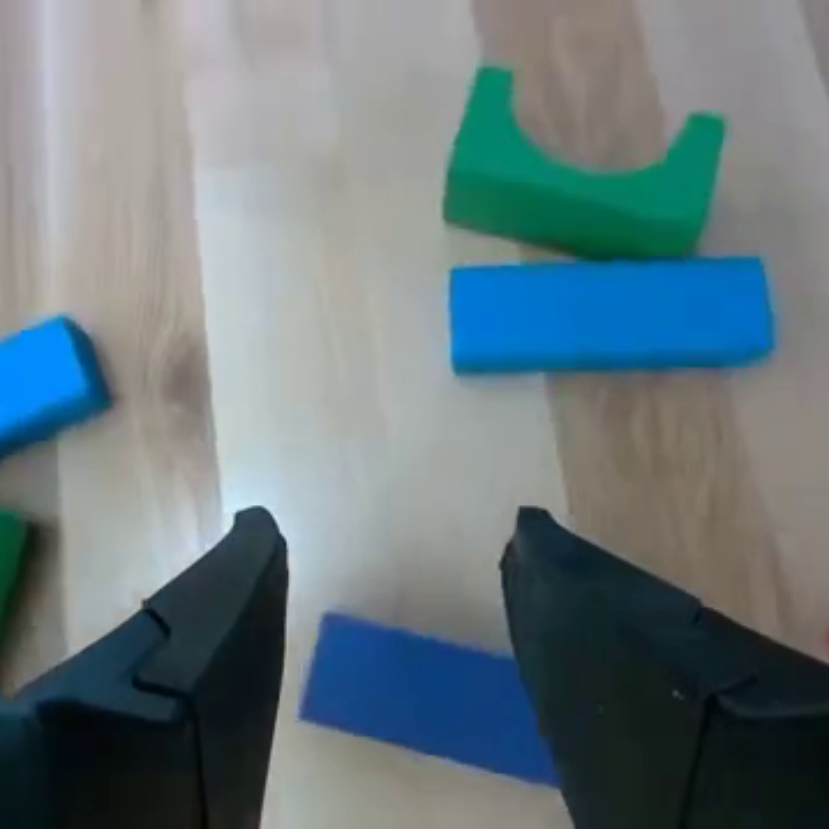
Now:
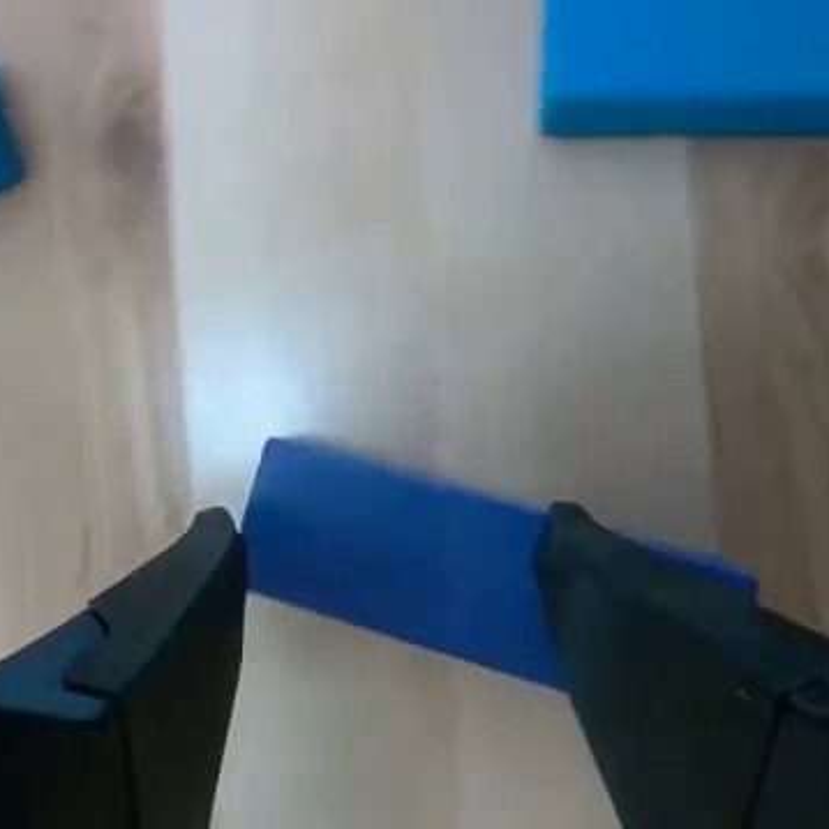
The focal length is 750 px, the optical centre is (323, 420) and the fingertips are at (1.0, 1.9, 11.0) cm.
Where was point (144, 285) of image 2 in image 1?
[197, 474]
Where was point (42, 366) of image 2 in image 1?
[122, 535]
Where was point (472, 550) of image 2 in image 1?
[443, 674]
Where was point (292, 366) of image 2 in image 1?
[304, 533]
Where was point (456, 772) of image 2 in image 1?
out of view
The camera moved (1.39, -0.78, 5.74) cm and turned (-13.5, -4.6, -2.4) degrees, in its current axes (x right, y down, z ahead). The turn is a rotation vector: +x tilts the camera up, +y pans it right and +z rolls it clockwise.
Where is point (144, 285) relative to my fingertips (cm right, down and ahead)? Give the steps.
Same point in image 1: (197, 474)
Lens distortion: small
With the camera's turn undone = (197, 474) rotated by (13.5, 4.6, 2.4) degrees = (259, 292)
Parallax in x = 259 - 144 = 115 px
Pixels from centre = 259 - 323 = -64 px
Depth = (focal length * move right - pixels from centre * move ahead) / parallax = (750 * 1.39 - (-64) * 5.74) / 115 = (1042.5 - (-367.36)) / 115 = 1409.86 / 115 = 12.3 cm
Right of the camera = (x - centre x) * depth / focal length = (144 - 323) * 12.3 / 750 = -2.9 cm
Down from the camera = (y - centre y) * depth / focal length = (285 - 420) * 12.3 / 750 = -2.2 cm
Offset = (right, down, depth) - fingertips = (-2.9, -2.2, 12.3) - (1.0, 1.9, 11.0) = (-3.9, -4.1, 1.3) cm
If I closed now, would that point be between the fingertips? no
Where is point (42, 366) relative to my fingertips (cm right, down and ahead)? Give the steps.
Same point in image 1: (122, 535)
Lens distortion: small
With the camera's turn undone = (122, 535) rotated by (13.5, 4.6, 2.4) degrees = (186, 350)
Parallax in x = 186 - 42 = 144 px
Pixels from centre = 186 - 323 = -137 px
Depth = (focal length * move right - pixels from centre * move ahead) / parallax = (750 * 1.39 - (-137) * 5.74) / 144 = (1042.5 - (-786.38)) / 144 = 1828.88 / 144 = 12.7 cm
Right of the camera = (x - centre x) * depth / focal length = (42 - 323) * 12.7 / 750 = -4.8 cm
Down from the camera = (y - centre y) * depth / focal length = (366 - 420) * 12.7 / 750 = -0.9 cm
Offset = (right, down, depth) - fingertips = (-4.8, -0.9, 12.7) - (1.0, 1.9, 11.0) = (-5.8, -2.8, 1.7) cm
If I closed now, would that point be between the fingertips? no
